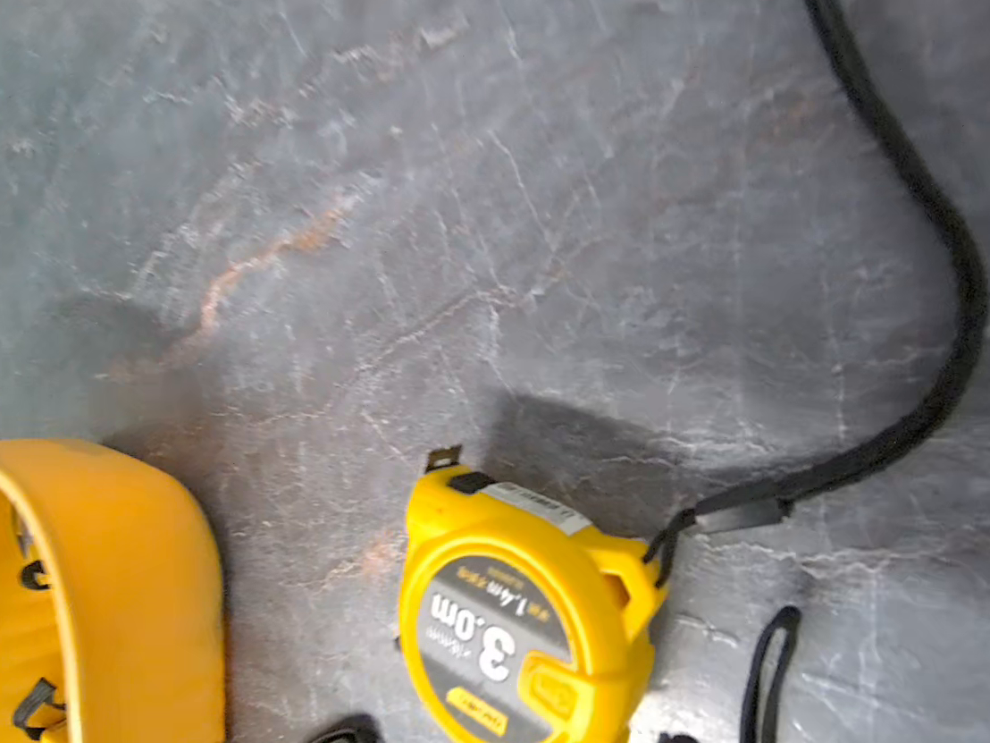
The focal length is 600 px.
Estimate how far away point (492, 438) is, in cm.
16.6
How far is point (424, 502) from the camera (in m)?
0.146
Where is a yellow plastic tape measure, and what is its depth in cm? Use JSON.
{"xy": [533, 597], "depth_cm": 12.9}
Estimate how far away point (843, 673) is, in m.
0.125
